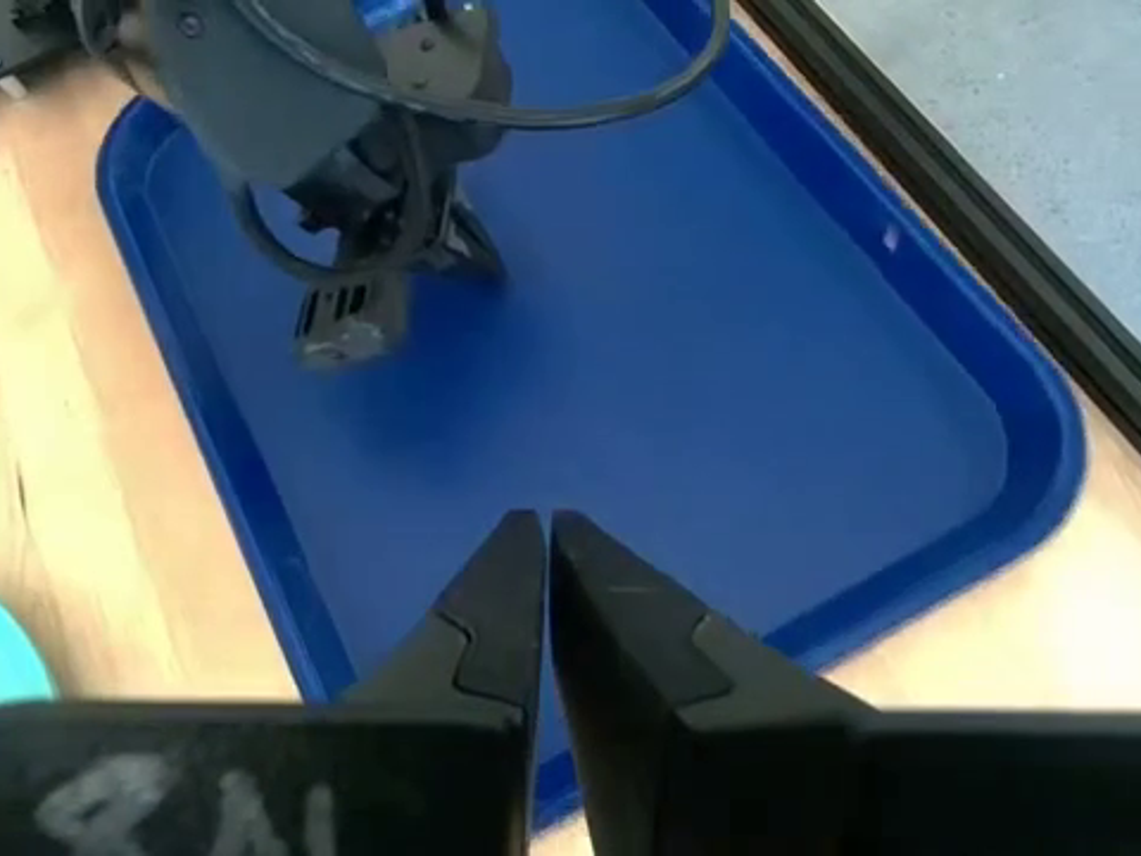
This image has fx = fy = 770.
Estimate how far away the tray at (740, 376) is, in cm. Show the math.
Physical size ≈ 38.0 cm
Edge pixels: (191, 421), (1009, 317)
Size in the image = √((1009 − 191)² + (421 − 317)²) = 825 px
Depth = focal length × physical size / size in the image = 770 × 38.0 / 825 = 35.5 cm
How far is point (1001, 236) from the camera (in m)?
0.363
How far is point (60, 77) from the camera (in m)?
0.509
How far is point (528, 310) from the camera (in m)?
0.390
